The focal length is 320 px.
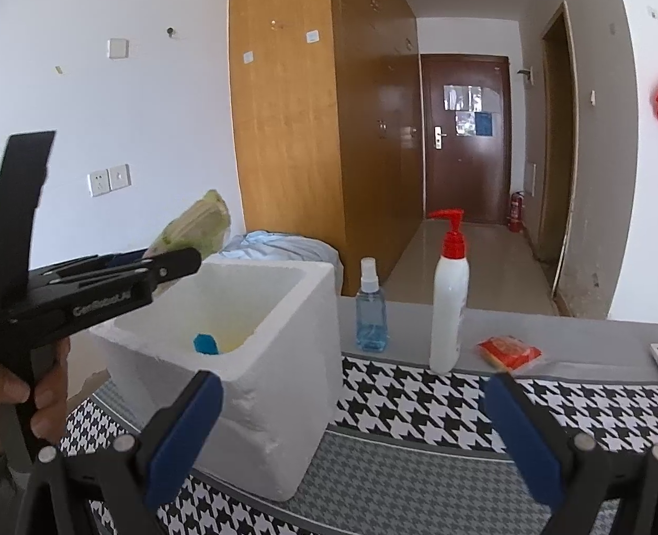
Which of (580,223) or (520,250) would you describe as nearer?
(580,223)

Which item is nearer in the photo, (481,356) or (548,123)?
(481,356)

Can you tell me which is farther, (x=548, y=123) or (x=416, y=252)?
(x=416, y=252)

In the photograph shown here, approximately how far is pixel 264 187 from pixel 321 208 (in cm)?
33.4

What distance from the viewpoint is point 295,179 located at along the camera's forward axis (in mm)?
1496

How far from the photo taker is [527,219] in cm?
286.5

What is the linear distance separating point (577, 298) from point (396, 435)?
171.9cm

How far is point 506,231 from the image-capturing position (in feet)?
10.426

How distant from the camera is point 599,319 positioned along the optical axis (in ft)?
3.516

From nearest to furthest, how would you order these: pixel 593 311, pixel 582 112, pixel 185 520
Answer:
pixel 185 520
pixel 593 311
pixel 582 112

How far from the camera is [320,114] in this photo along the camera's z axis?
51.83 inches

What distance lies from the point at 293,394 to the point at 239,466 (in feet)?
0.258

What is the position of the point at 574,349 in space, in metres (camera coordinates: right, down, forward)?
(0.355, 0.117, 0.356)

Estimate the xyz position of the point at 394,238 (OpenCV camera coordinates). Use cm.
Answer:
(50.2, -22.1, 242.7)

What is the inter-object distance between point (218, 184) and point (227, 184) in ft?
0.220

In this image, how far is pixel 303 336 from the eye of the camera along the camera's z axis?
0.244m

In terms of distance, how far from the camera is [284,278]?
317mm

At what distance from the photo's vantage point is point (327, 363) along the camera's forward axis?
305 millimetres

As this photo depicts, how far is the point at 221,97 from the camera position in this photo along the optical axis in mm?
1388

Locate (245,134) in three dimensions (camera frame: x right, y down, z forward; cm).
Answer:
(-43.6, -67.7, 150.6)

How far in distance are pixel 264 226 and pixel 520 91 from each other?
3.185 metres

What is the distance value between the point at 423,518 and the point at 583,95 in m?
2.030

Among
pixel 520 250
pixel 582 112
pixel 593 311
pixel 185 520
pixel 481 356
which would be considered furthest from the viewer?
pixel 520 250
